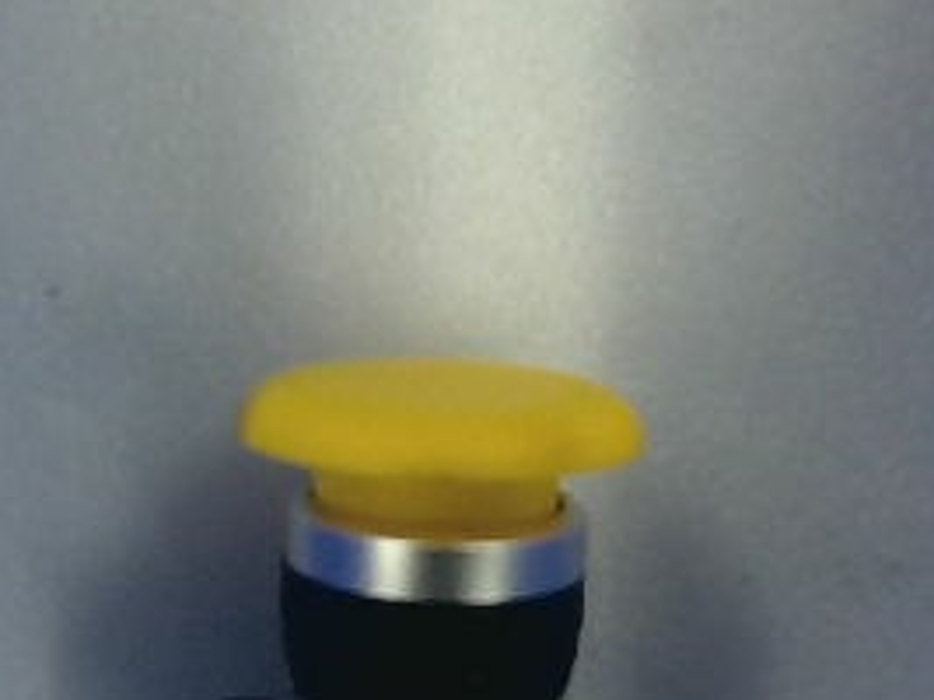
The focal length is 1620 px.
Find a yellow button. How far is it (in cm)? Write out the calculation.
Position in the image: (428, 449)
Opposite edges: (253, 449), (638, 449)
Size in pixels = 638 - 253 = 385 px
Real size: about 3.8 cm
Depth = focal length * real size / size in pixels = 1620 * 3.8 / 385 = 16.0 cm
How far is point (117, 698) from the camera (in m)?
0.180
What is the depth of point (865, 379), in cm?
17.7
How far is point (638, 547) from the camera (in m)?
0.178
